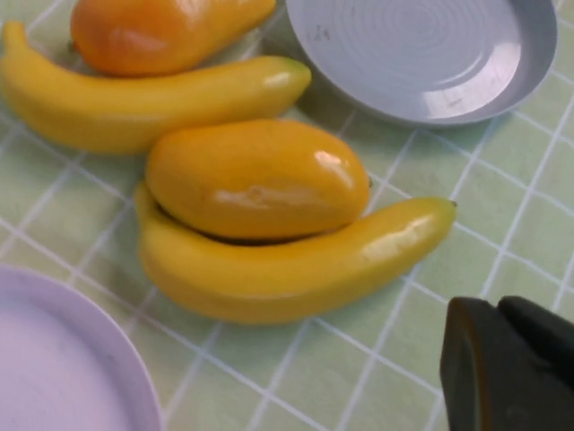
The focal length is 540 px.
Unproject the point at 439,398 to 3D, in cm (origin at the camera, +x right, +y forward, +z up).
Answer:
(8.1, 28.5, -9.2)

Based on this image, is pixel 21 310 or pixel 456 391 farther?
pixel 21 310

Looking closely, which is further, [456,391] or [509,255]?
[509,255]

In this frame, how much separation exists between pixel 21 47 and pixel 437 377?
11.43 inches

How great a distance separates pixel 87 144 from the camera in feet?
0.977

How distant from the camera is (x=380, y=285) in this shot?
281 mm

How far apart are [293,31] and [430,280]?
183mm

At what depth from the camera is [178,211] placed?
0.898 feet

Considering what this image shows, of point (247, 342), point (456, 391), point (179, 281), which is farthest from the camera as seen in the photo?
point (247, 342)

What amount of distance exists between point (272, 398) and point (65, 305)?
11.5cm

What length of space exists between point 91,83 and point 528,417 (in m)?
0.277

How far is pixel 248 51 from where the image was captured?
349 millimetres

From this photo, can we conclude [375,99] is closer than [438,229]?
No

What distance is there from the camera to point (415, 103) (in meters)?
0.341

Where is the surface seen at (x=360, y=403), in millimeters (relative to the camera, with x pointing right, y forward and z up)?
(39, 281, -93)

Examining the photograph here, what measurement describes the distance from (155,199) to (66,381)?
0.100m

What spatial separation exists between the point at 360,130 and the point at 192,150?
11.5 centimetres

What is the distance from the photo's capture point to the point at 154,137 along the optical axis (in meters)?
0.294

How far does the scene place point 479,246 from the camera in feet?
1.042

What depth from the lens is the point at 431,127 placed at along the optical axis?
33.1cm

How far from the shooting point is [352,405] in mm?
281

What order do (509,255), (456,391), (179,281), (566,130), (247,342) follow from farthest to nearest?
(566,130) → (509,255) → (247,342) → (179,281) → (456,391)

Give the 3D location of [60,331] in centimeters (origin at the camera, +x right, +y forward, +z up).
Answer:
(-11.2, 27.5, -5.5)
